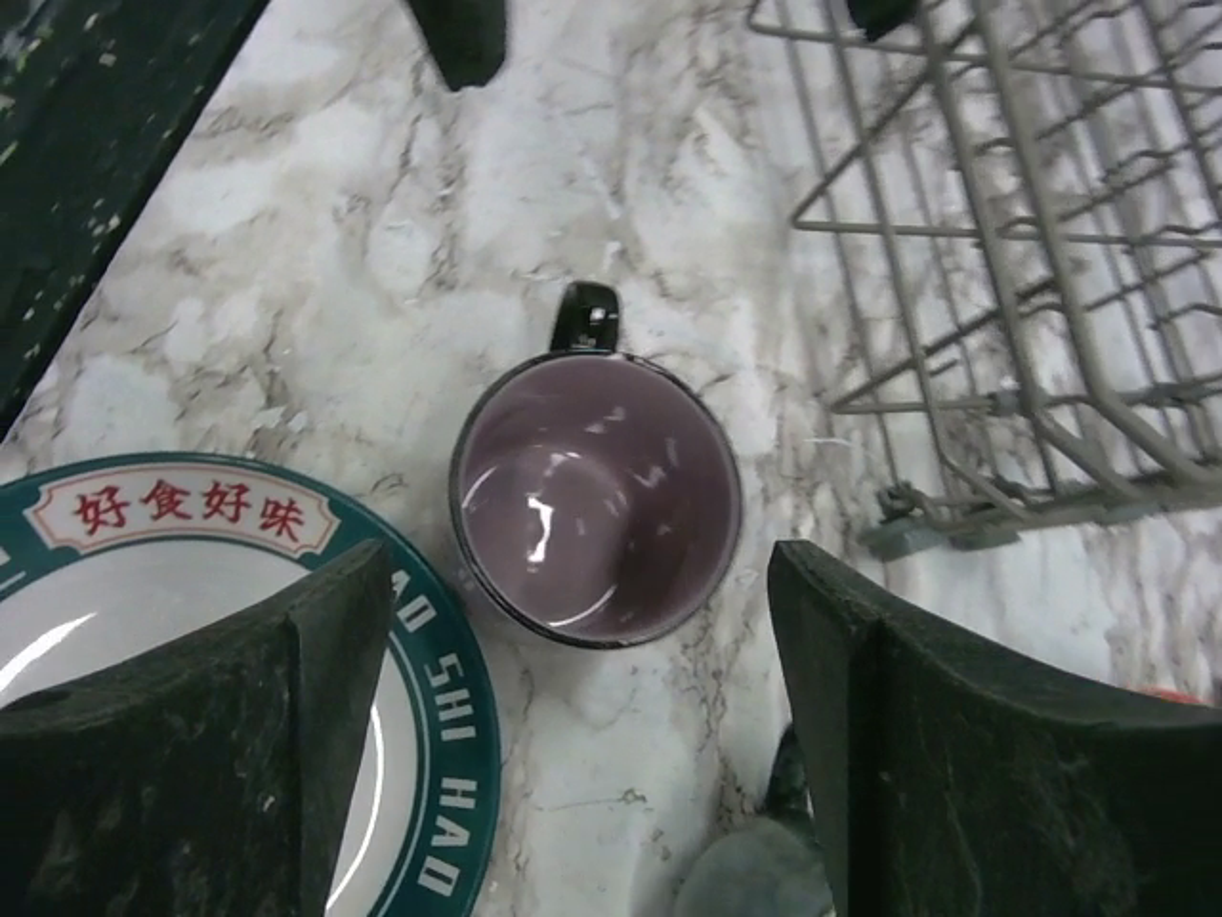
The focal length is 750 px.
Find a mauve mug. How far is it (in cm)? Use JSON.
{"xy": [596, 495], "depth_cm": 29.9}
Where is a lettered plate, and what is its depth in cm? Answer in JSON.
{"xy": [128, 553], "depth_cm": 23.9}
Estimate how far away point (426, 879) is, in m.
0.234
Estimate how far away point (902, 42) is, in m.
0.439
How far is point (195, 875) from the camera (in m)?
0.077
